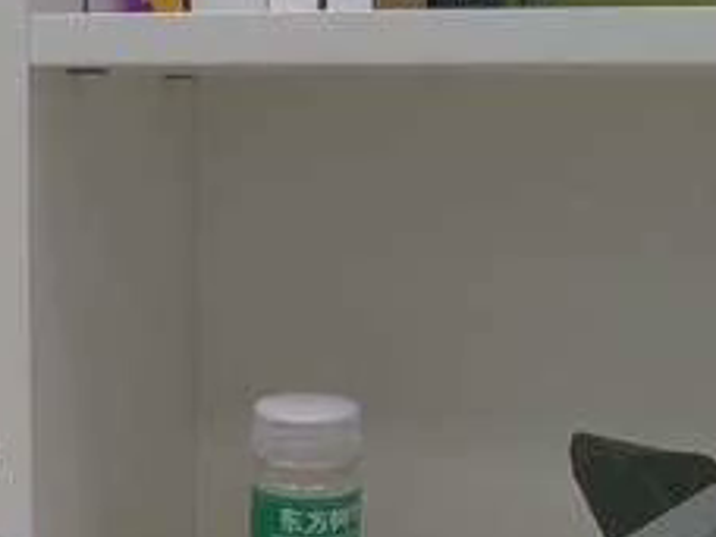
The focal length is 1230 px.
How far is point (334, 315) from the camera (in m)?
0.65
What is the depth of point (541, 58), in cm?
38.8
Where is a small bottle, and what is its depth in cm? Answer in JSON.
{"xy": [303, 482], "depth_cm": 43.4}
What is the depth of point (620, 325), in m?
0.62
